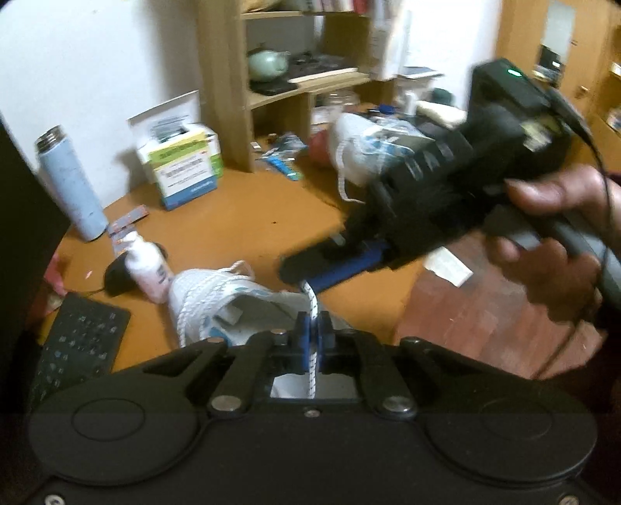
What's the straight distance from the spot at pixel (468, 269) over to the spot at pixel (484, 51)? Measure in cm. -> 151.9
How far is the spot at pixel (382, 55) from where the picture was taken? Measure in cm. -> 54.0
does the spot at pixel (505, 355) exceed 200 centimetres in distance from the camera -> No
